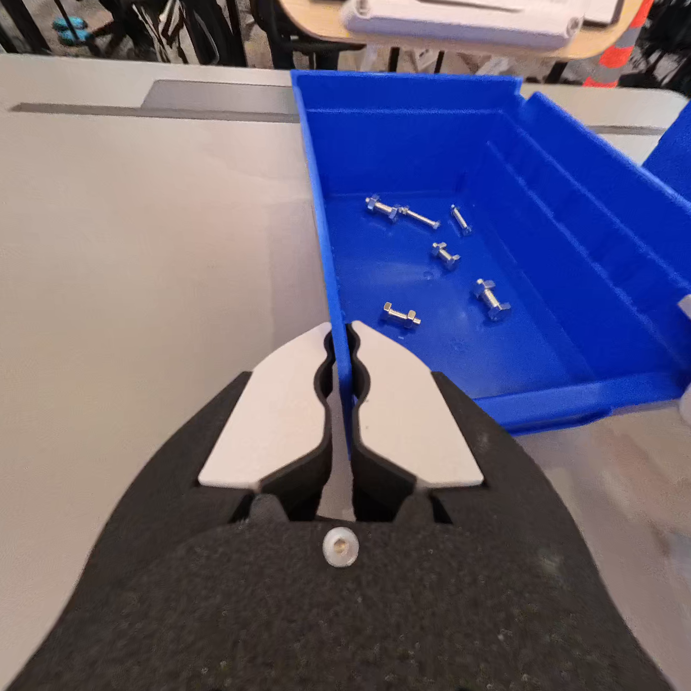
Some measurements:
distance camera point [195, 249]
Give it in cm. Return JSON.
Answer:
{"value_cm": 27.1}
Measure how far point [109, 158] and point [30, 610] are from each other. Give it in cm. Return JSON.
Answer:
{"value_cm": 40.8}
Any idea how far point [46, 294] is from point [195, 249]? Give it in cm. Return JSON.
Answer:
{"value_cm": 11.8}
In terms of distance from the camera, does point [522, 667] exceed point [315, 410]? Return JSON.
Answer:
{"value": false}
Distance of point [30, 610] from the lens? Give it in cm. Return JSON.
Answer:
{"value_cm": 14.2}
